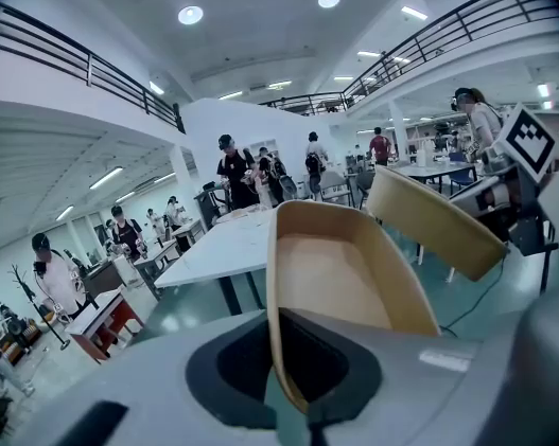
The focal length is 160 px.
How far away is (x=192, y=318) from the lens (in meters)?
1.329

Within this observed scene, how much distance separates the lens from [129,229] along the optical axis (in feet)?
5.846

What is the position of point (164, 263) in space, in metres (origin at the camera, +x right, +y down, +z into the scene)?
(-2.048, 0.705, 2.421)

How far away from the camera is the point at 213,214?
123.16 inches

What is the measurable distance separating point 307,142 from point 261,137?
1.283 meters

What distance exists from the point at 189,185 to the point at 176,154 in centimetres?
81.3

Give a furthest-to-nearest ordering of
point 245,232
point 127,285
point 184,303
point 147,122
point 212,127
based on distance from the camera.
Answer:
point 212,127
point 127,285
point 147,122
point 184,303
point 245,232

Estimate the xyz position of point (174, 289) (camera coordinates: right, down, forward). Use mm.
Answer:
(-1466, 926, 1869)

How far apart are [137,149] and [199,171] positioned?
1698 millimetres

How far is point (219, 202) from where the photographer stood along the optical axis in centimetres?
317.9

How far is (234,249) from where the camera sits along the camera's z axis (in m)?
0.585

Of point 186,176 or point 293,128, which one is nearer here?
point 186,176

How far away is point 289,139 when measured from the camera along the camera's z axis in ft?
13.680

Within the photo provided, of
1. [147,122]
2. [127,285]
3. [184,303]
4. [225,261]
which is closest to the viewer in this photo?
[225,261]

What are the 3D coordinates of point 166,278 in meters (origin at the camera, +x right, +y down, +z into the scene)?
(-0.408, 0.195, 0.479)

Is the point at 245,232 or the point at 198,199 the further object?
the point at 198,199

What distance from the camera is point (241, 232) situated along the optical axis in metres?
0.773

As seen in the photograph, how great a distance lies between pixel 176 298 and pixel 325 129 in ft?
17.445

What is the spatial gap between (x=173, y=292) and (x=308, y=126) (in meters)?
4.993

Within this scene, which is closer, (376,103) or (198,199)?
(198,199)

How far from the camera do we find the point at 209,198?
3082 mm

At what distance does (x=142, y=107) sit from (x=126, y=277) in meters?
3.747

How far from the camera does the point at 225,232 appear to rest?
85.2cm
